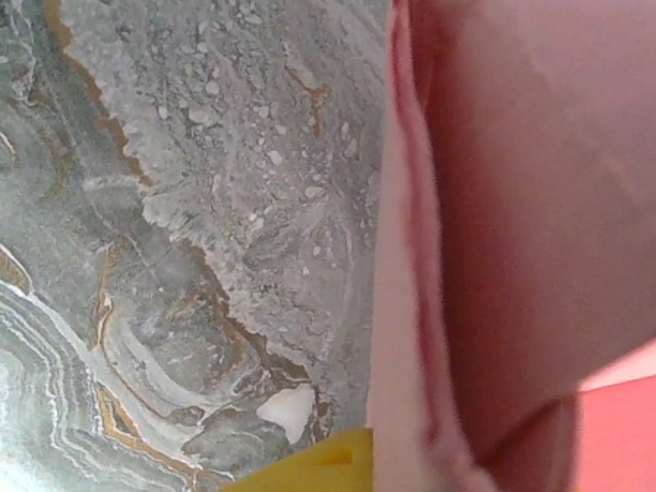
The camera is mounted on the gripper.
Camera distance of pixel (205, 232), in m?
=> 0.155 metres
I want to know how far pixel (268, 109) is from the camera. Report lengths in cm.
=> 15.3 centimetres
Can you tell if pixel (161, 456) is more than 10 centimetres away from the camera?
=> yes
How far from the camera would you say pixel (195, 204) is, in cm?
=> 15.2 centimetres
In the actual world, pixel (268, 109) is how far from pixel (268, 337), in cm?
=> 6.7 centimetres
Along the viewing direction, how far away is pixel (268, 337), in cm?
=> 17.4 centimetres
